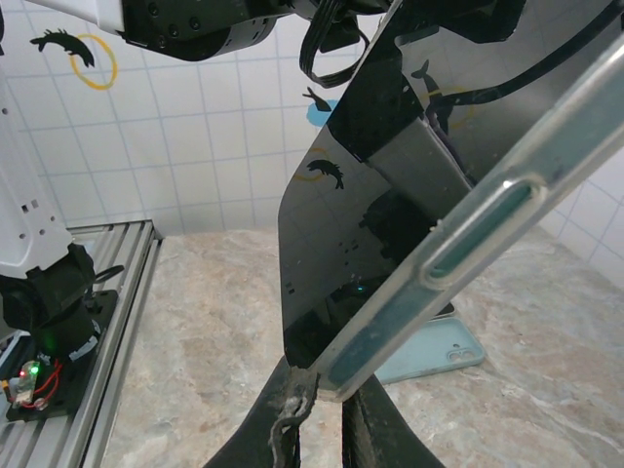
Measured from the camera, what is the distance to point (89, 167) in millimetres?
675

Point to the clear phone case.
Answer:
(468, 234)

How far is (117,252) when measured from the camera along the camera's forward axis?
66.7 cm

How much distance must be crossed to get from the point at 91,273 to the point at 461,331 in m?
0.462

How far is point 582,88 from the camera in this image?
50 mm

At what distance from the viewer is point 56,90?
23.63 inches

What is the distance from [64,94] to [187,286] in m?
0.368

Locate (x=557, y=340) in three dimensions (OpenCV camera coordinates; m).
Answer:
(0.311, 0.137, 0.487)

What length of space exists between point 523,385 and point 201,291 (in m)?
0.445

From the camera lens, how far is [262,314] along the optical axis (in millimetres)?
534

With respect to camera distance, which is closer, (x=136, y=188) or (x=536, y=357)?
(x=536, y=357)

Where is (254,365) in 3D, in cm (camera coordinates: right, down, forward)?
(-7.4, 15.8, 46.2)

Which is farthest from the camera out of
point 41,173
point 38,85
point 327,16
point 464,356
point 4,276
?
point 41,173

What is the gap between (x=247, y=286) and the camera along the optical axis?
0.586 meters

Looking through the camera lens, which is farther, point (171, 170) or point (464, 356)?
point (171, 170)

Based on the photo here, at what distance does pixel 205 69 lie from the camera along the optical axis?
2.052 ft

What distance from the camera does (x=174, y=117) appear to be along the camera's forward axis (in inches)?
25.86

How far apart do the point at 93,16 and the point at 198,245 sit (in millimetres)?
507
